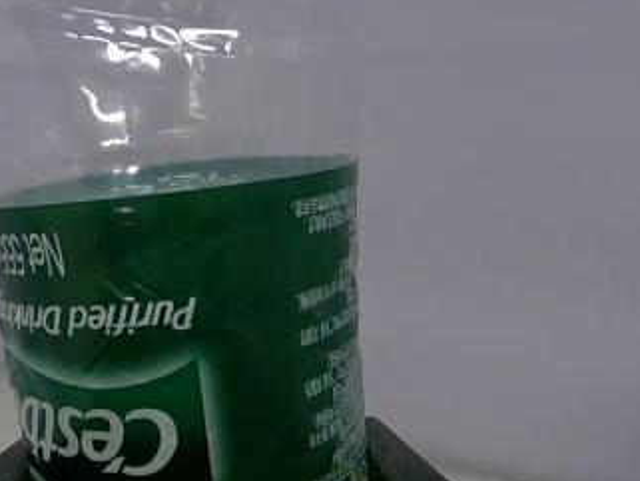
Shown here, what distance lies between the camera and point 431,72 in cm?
50.9

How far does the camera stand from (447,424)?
0.685 metres

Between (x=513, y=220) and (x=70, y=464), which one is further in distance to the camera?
(x=513, y=220)

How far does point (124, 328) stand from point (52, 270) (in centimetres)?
1.2

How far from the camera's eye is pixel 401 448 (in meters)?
0.128

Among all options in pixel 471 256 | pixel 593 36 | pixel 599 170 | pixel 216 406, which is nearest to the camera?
pixel 216 406

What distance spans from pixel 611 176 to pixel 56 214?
471 mm

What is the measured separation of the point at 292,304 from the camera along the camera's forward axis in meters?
0.103

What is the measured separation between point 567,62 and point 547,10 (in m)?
0.033

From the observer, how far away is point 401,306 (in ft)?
2.054

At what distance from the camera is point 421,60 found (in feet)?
1.661

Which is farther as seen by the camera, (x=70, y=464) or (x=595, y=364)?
(x=595, y=364)

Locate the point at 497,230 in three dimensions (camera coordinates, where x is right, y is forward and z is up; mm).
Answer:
(121, 560, 5)

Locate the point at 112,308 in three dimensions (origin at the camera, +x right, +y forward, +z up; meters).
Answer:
(-0.026, 0.095, -0.008)

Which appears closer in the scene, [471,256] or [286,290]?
[286,290]

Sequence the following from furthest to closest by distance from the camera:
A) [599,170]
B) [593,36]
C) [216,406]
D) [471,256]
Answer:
[471,256]
[599,170]
[593,36]
[216,406]

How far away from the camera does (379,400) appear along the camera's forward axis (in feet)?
2.279

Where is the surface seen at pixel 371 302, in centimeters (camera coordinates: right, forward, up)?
(4.0, 63.3, -5.0)

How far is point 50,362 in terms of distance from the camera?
99 mm

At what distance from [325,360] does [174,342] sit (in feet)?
0.076

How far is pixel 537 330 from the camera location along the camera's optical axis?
1.963 feet

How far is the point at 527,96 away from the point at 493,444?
318 mm

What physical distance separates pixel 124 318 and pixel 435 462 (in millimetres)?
666
